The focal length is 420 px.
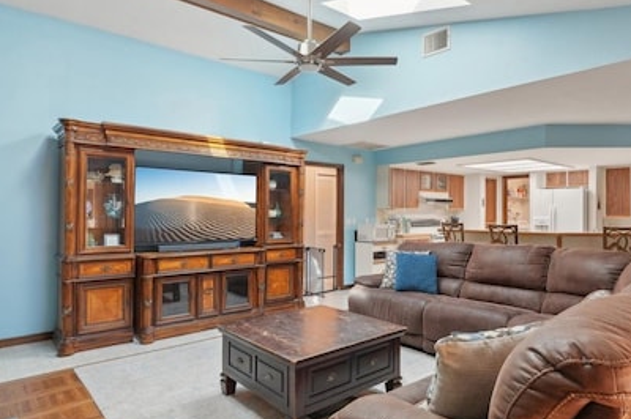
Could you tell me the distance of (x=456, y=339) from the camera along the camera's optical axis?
1.39 meters

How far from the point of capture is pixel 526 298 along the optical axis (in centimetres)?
359

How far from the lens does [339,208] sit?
271 inches

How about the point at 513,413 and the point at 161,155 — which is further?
the point at 161,155

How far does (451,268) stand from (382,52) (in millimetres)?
2587

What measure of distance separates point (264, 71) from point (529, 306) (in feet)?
14.7

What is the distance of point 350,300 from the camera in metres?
4.38

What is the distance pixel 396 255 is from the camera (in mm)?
4375

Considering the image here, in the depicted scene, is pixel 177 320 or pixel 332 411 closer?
pixel 332 411

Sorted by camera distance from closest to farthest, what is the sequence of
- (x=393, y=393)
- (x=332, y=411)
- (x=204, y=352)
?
(x=393, y=393)
(x=332, y=411)
(x=204, y=352)

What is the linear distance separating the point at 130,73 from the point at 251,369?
12.3 feet

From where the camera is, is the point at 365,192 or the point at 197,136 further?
the point at 365,192

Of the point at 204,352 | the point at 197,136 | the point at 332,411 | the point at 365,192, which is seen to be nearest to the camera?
the point at 332,411

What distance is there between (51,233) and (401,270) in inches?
139

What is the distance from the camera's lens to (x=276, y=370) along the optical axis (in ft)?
8.11

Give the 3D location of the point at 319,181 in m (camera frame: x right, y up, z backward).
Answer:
(0.09, 0.42, -6.71)

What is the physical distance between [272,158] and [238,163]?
536mm

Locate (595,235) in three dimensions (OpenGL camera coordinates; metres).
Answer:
(3.54, -0.33, -5.00)

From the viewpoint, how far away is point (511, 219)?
9185 mm

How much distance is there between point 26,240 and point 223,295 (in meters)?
1.93

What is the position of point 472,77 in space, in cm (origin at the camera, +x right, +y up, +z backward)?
(150, 124, -391)

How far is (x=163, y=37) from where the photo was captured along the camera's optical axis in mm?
4958

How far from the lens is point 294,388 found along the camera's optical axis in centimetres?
232
